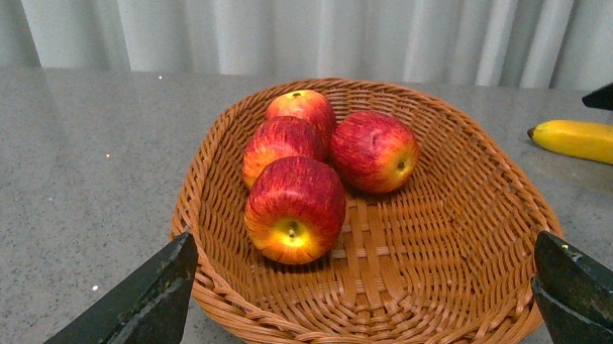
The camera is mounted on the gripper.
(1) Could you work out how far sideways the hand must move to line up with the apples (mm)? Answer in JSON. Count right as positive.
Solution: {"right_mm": -25}
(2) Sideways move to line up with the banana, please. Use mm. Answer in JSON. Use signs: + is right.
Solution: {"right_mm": 288}
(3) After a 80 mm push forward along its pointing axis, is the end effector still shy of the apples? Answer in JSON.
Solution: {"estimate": true}
